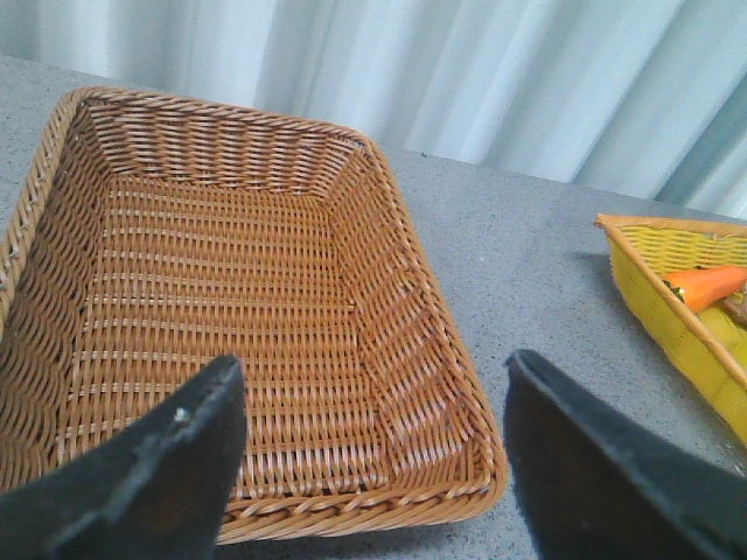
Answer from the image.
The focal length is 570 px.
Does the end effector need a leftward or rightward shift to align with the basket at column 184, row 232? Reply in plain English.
Relative to the end effector, the basket at column 184, row 232 falls on the left.
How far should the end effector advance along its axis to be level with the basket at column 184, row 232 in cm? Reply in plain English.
Looking down the gripper's axis, the fingertips are behind the basket at column 184, row 232 by 28.8 cm.
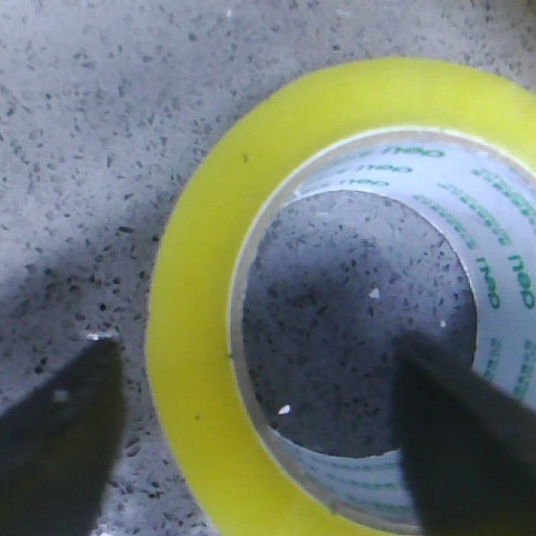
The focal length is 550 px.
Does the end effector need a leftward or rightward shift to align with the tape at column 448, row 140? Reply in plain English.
Relative to the end effector, the tape at column 448, row 140 falls on the right.
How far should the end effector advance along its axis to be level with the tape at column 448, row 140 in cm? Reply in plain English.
Looking down the gripper's axis, the fingertips are behind the tape at column 448, row 140 by 1.4 cm.
